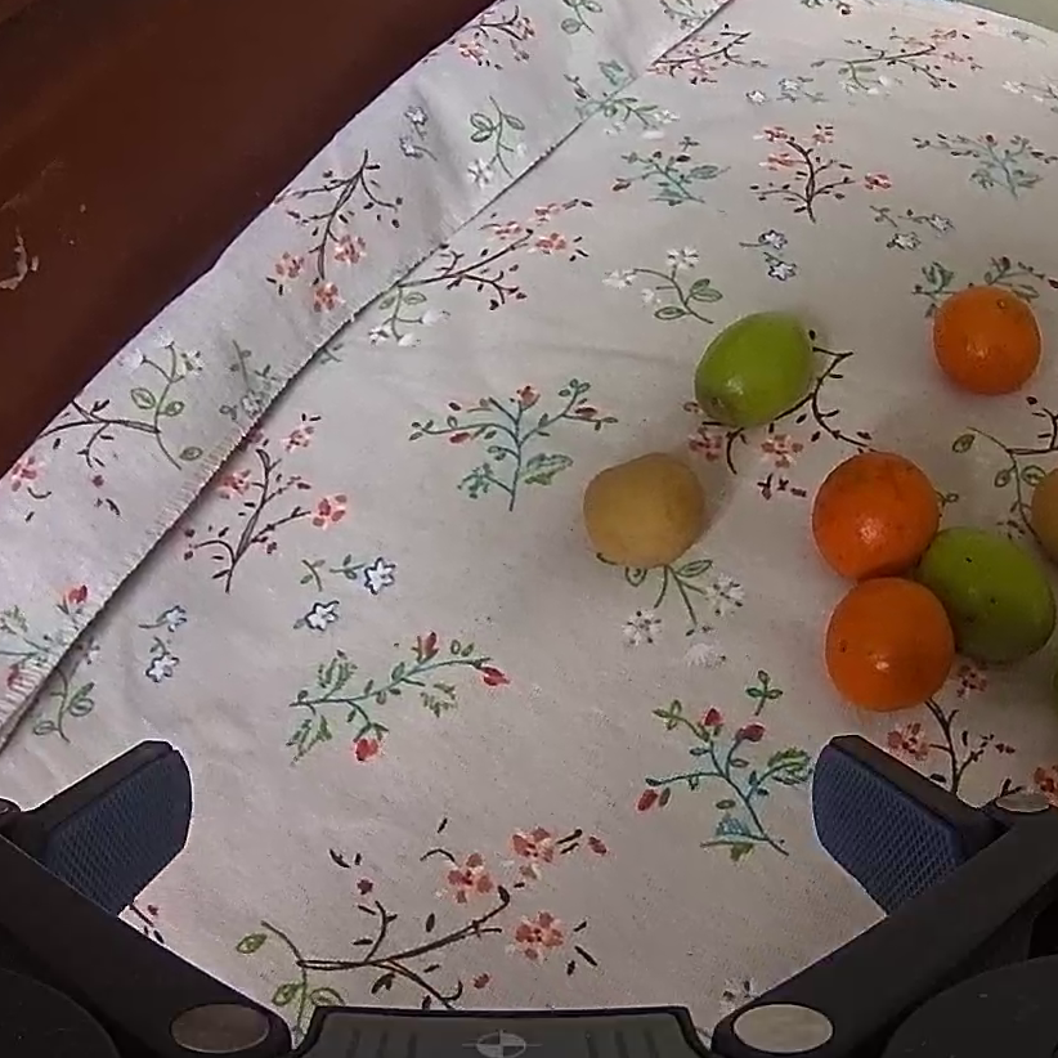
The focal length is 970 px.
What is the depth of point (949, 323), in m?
0.24
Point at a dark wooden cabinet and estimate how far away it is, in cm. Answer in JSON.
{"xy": [196, 54], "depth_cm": 26.6}
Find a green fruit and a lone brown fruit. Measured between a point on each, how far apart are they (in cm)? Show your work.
Green fruit: at (753, 364), depth ≈ 24.6 cm
Lone brown fruit: at (645, 511), depth ≈ 22.7 cm
Difference in the image plane ≈ 5.0 cm
Depth difference = 24.6 - 22.7 = 1.9 cm
Distance = sqrt(difference in the image plane^2 + depth difference^2) = sqrt(5.0^2 + 1.9^2) = 5.3 cm
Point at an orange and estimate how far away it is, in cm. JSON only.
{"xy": [987, 340], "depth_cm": 23.6}
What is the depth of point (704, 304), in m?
0.29
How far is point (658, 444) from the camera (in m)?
0.26
